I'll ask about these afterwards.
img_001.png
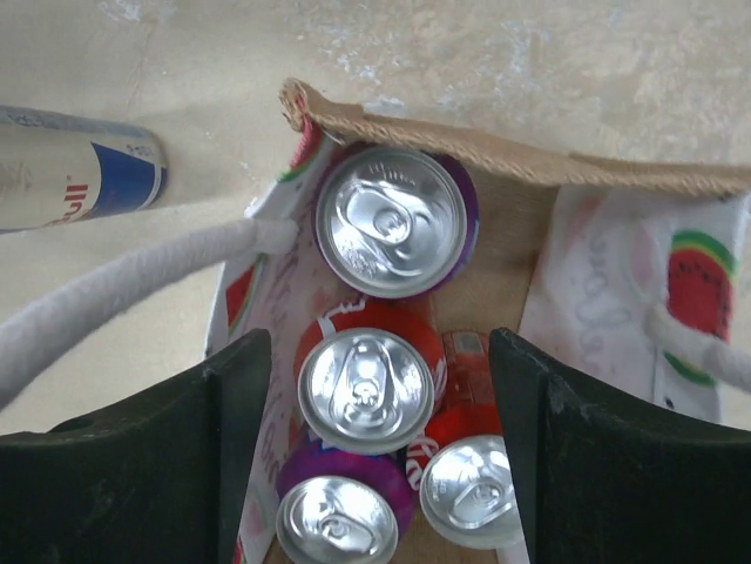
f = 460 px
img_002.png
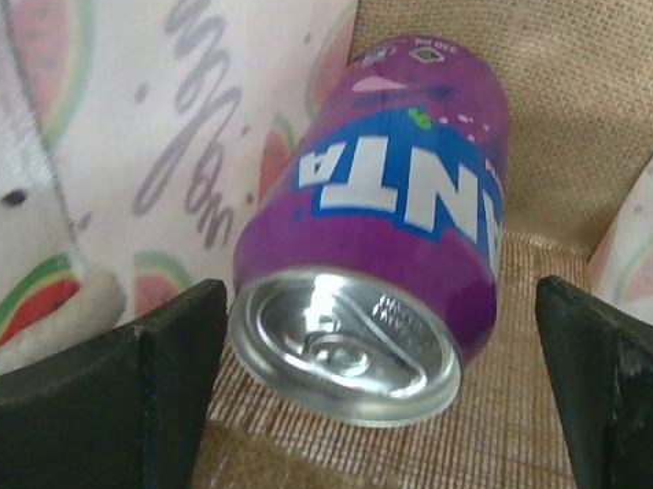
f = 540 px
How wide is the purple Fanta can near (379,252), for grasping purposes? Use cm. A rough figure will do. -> About 6 centimetres.
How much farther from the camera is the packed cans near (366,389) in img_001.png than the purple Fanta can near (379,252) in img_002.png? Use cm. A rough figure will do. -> 7 centimetres.
